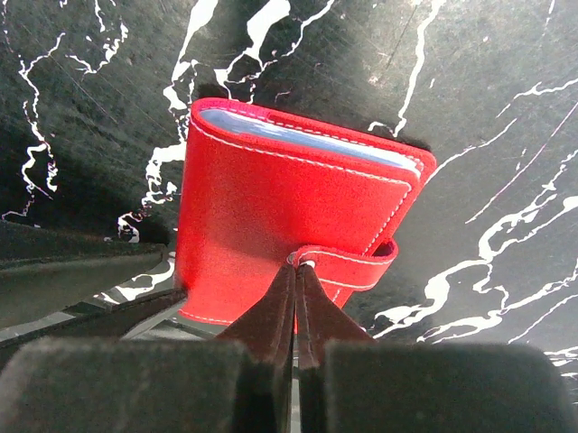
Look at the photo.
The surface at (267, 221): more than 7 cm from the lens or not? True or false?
true
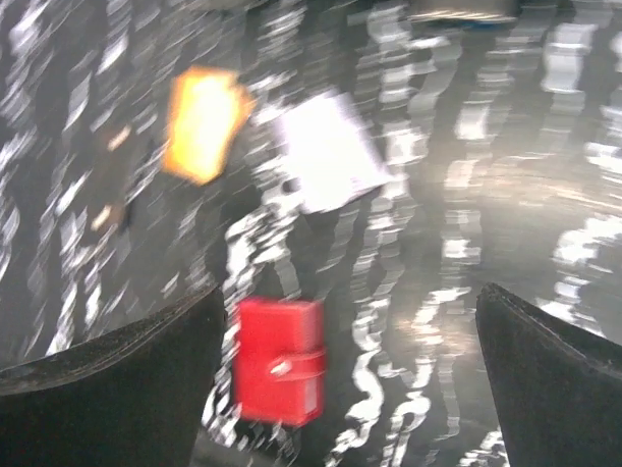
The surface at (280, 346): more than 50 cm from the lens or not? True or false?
false
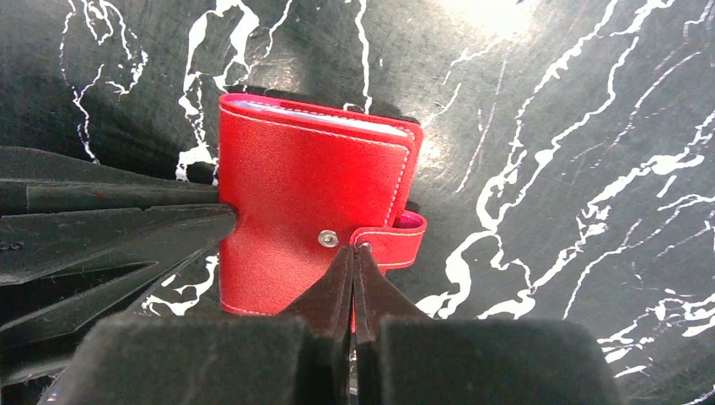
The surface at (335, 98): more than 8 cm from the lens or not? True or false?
true
